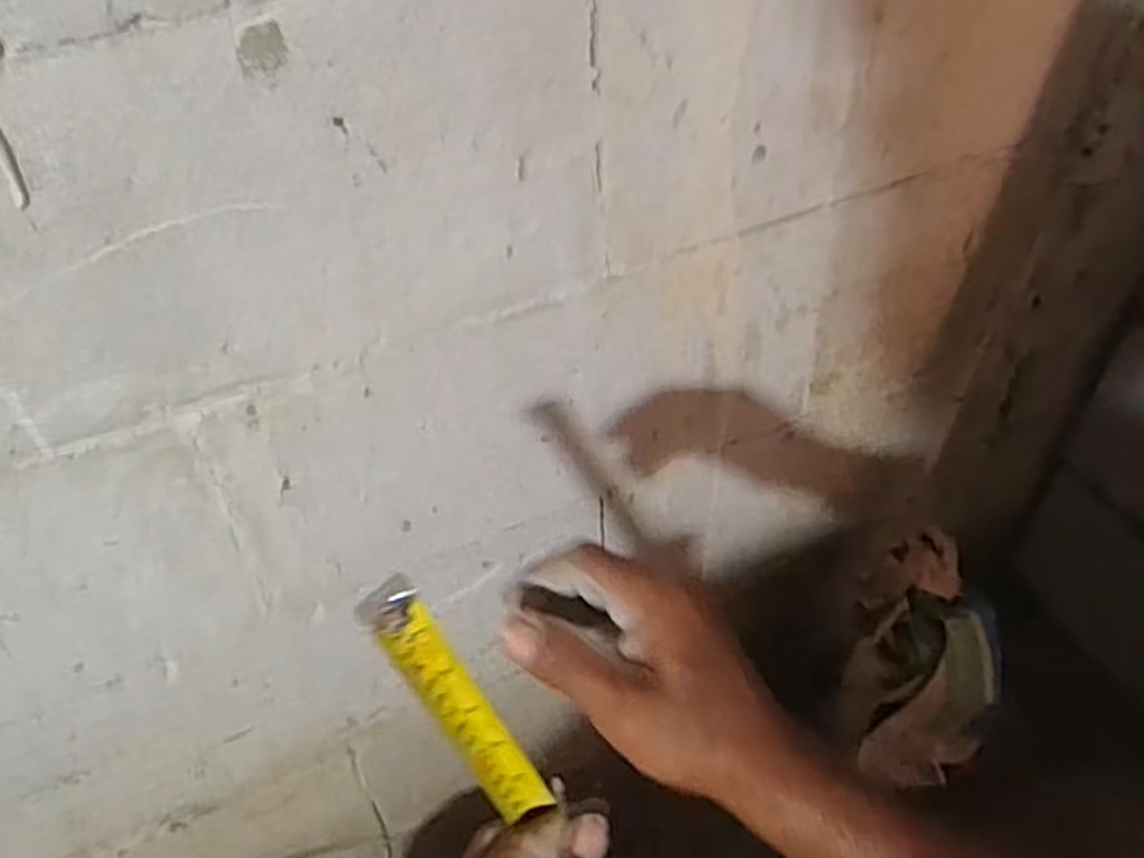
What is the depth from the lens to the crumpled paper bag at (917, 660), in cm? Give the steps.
Opposite edges: (944, 532), (890, 789)
Real size across the line of sight ≈ 22.1 cm
Size in the image = √((944 − 890)² + (789 − 532)²) = 263 px
Focal length ≈ 900 px
Distance = focal length × real size ÷ size in the image = 900 × 22.1 ÷ 263 = 75.6 cm
